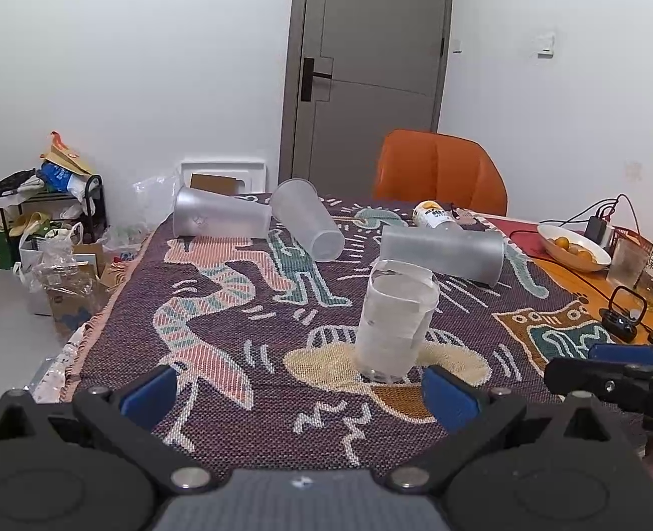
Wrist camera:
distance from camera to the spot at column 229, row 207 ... 56.2 centimeters.
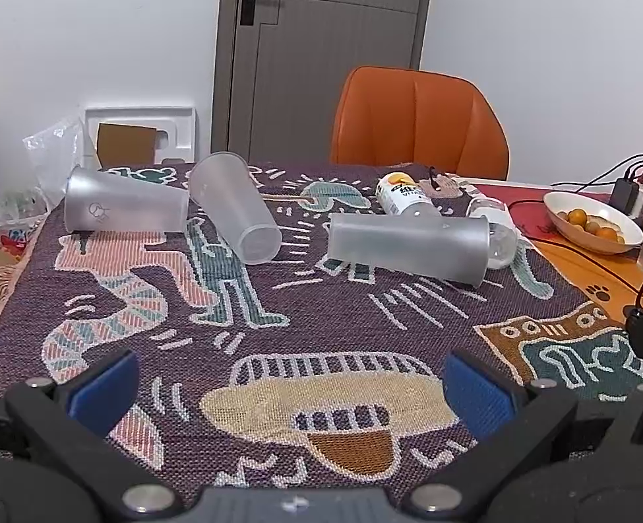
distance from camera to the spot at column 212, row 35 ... 174.5 centimeters.
